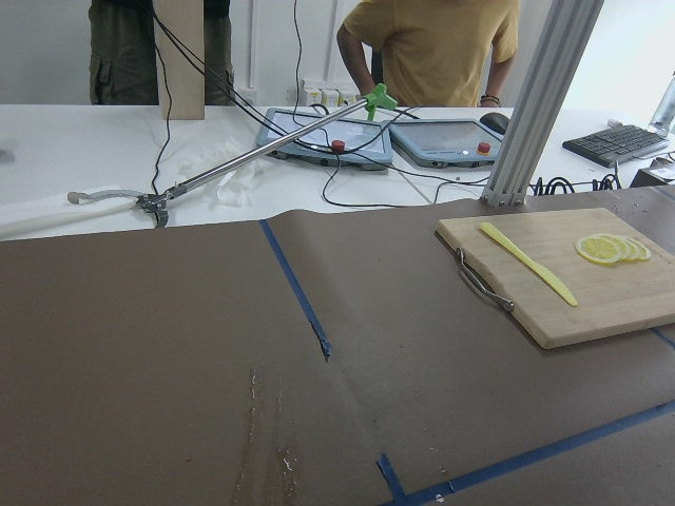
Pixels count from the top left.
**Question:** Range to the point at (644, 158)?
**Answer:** 138.9 cm

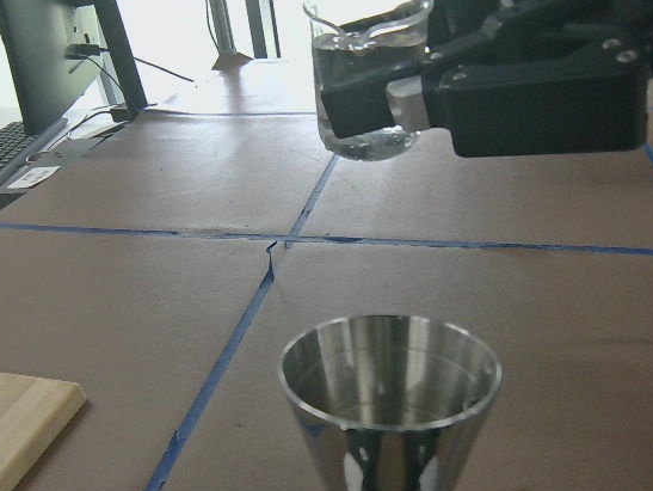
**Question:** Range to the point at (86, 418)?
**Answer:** 39.7 cm

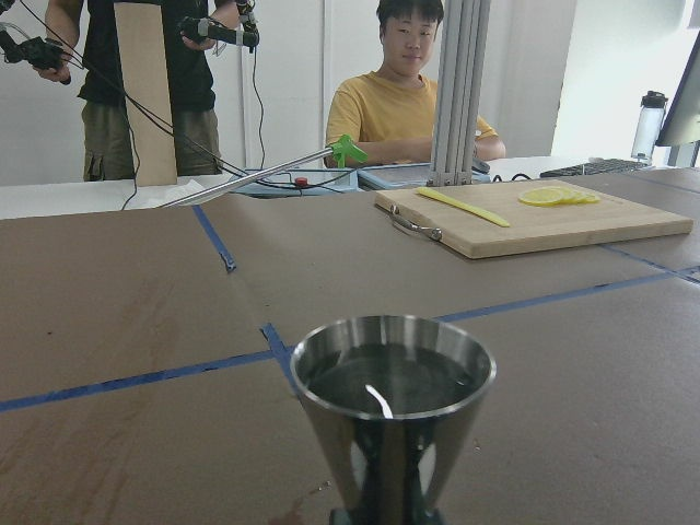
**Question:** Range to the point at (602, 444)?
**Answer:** 26.9 cm

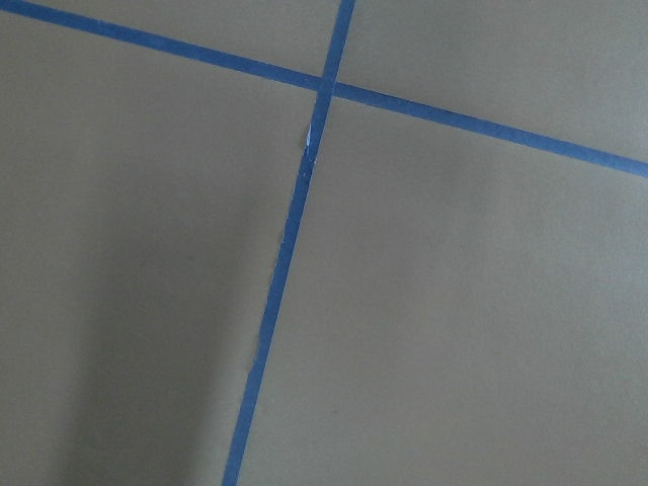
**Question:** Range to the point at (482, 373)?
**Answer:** 33.5 cm

